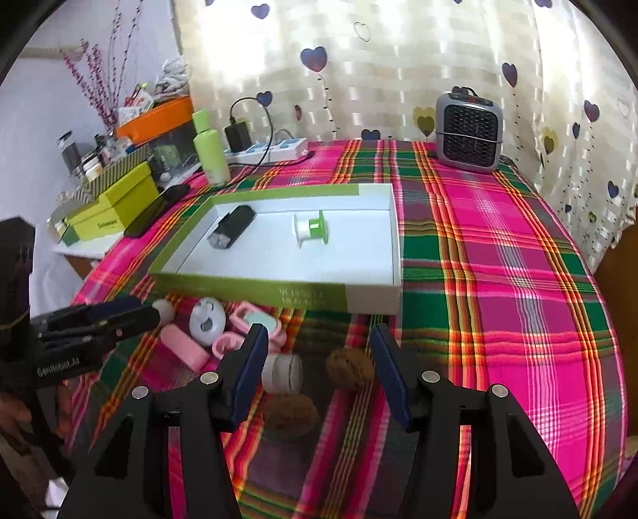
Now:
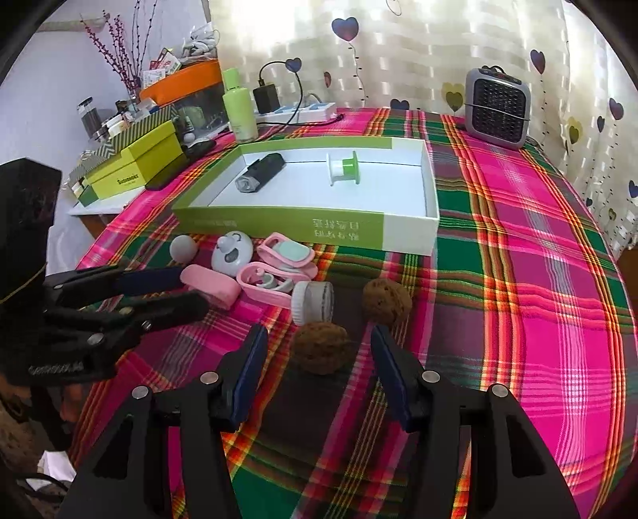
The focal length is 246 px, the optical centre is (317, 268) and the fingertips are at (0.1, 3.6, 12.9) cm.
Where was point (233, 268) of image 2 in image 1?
[208, 337]
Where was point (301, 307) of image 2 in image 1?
[271, 382]
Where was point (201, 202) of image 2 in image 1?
[175, 264]
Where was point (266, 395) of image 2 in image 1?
[248, 453]
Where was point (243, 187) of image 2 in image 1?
[215, 244]
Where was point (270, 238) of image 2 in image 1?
[241, 307]
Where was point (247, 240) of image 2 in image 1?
[219, 309]
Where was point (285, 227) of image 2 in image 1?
[254, 293]
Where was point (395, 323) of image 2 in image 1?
[358, 391]
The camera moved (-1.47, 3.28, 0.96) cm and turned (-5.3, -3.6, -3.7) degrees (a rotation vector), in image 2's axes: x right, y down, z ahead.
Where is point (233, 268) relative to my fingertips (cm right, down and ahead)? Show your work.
Same point in image 1: (208, 337)
Lens distortion: too large to triangulate
Depth by eye ~ 17.4 cm
Right of the camera ~ -6.2 cm
Down from the camera ~ 0.0 cm
Offset = (right, down, depth) - fingertips = (-6.2, 0.0, 17.4) - (0.1, 3.6, 12.9) = (-6.3, -3.6, 4.5) cm
Between the fingers? no
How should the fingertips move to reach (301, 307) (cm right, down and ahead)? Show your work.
Same point in image 1: (271, 382)
Lens distortion: too large to triangulate
Depth by eye ~ 13.3 cm
Right of the camera = (x - centre x) * depth / focal length = (301 - 317) * 13.3 / 246 = -0.9 cm
Down from the camera = (y - centre y) * depth / focal length = (307 - 268) * 13.3 / 246 = 2.1 cm
Offset = (right, down, depth) - fingertips = (-0.9, 2.1, 13.3) - (0.1, 3.6, 12.9) = (-1.0, -1.5, 0.4) cm
Between the fingers? maybe
